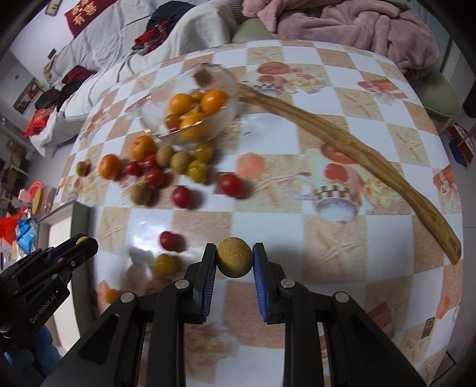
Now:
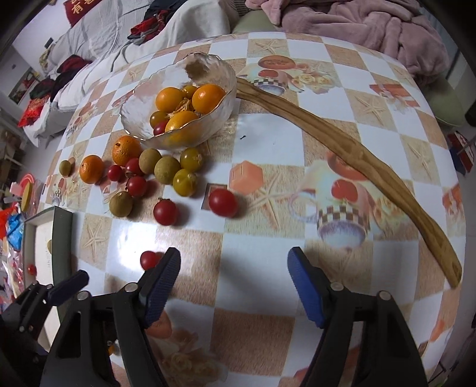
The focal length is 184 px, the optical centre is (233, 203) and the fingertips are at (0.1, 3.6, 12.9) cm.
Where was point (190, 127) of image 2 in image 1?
[201, 125]
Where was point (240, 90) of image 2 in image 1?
[242, 94]
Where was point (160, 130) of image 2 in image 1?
[175, 129]
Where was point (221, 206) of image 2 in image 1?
[230, 188]
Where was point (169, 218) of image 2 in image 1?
[185, 202]
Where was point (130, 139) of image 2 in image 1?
[148, 138]
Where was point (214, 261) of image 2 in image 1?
[225, 237]
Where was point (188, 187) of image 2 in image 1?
[202, 175]
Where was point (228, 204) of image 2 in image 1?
[236, 187]
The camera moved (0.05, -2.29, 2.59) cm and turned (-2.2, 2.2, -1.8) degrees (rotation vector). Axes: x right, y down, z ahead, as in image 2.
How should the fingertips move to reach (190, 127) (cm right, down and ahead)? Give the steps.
Same point in image 1: (201, 125)
Lens distortion: too large to triangulate
Estimated depth ≈ 13.1 cm
Right of the camera ≈ -3.4 cm
Down from the camera ≈ -5.9 cm
From the fingertips = (right, down, depth) - fingertips = (-3.4, -5.9, 13.1) - (0.1, 3.6, 12.9) = (-3.5, -9.5, 0.2) cm
Between the fingers? no
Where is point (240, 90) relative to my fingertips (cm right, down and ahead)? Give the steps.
Same point in image 1: (242, 94)
Lens distortion: too large to triangulate
Estimated depth ≈ 18.5 cm
Right of the camera ≈ 0.8 cm
Down from the camera ≈ -13.3 cm
From the fingertips = (right, down, depth) - fingertips = (0.8, -13.3, 18.5) - (0.1, 3.6, 12.9) = (0.7, -16.9, 5.6) cm
Between the fingers? no
